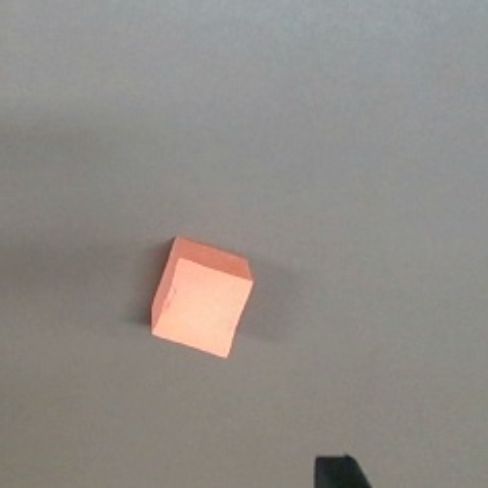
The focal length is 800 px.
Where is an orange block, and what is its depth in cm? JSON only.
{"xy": [199, 298], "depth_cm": 57.5}
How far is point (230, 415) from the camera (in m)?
0.661
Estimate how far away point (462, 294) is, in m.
0.632
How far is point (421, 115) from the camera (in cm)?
60.6
